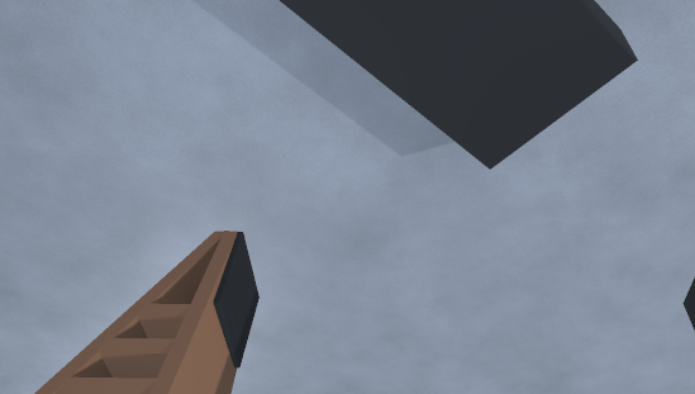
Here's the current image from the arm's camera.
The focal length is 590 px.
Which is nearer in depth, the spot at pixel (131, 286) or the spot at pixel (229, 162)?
The spot at pixel (229, 162)
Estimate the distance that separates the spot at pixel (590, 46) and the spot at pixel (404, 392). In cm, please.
About 28.0 centimetres
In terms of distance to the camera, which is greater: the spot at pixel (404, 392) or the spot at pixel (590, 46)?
The spot at pixel (404, 392)
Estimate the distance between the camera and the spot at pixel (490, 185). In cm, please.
About 27.4 centimetres
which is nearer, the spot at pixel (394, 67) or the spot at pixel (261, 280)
The spot at pixel (394, 67)
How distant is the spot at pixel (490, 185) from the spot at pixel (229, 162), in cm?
About 12.2 centimetres
